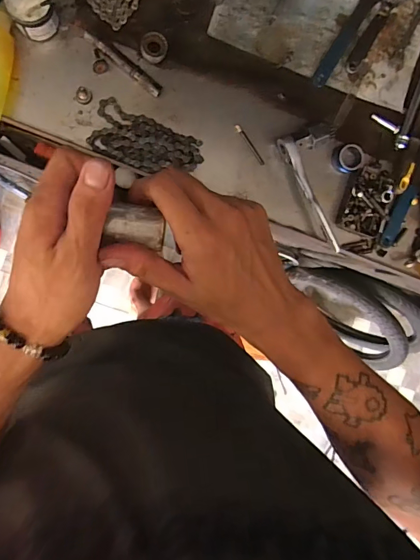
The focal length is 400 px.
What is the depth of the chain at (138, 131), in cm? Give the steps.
Edges: (97, 109), (203, 161)
Actual size: about 15.4 cm
Size in the image = sqrt((203 - 97)^2 + (161 - 109)^2) = 118 px
Depth = focal length * actual size / size in the image = 400 * 15.4 / 118 = 52.2 cm
